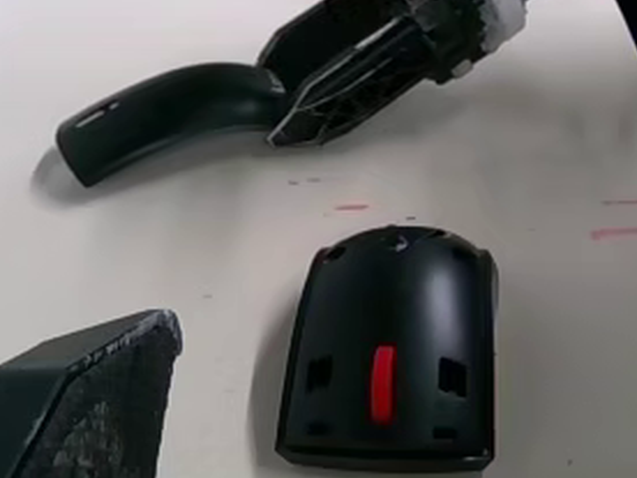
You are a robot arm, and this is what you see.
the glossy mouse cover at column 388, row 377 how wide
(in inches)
2.2 inches wide.
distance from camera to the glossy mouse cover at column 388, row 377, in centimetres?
Approximately 23.7 centimetres.
